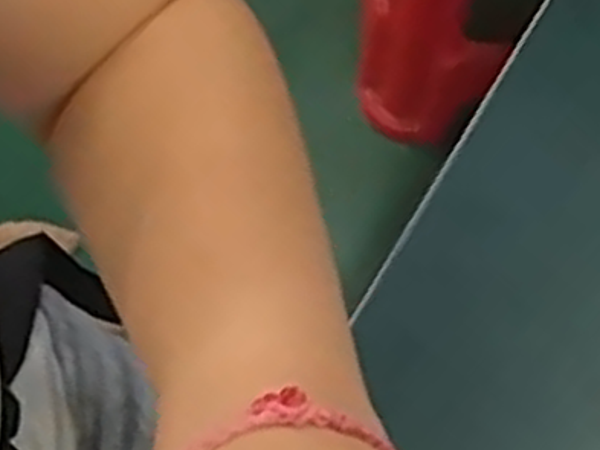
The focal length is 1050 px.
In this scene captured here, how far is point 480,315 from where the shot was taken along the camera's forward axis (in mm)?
343

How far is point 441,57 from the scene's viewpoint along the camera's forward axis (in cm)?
116.6

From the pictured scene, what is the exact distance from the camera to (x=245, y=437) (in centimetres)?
18.8

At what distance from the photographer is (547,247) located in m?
0.355

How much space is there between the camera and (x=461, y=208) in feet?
1.179

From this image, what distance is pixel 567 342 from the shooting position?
1.108 feet

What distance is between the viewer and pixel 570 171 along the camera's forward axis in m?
0.368

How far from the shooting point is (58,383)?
17.64 inches
